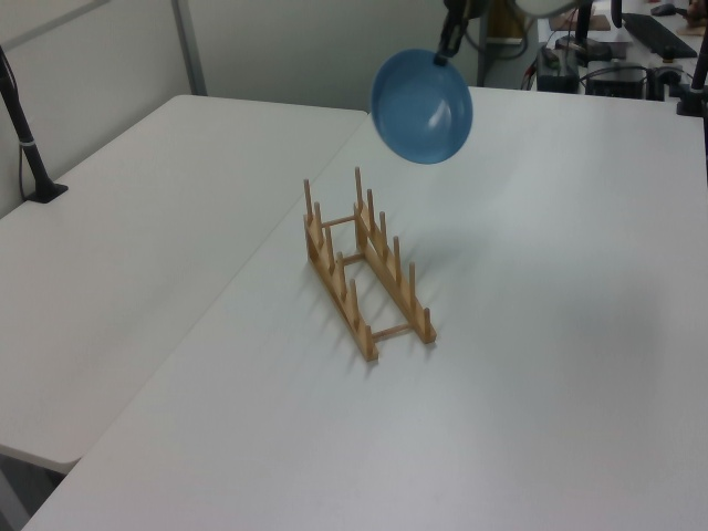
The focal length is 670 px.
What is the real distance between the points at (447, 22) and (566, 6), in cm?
24.9
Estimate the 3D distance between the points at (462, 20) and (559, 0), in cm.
21.2
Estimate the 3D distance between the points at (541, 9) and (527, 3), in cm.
2.0
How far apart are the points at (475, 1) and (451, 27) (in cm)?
5.8
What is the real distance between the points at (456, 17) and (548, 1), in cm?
20.8
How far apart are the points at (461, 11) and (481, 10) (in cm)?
3.1
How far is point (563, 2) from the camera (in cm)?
87.4
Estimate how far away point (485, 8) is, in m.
1.04
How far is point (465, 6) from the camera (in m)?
1.03
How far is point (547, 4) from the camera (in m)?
0.88
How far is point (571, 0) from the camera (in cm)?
87.1
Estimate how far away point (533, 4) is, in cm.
88.3
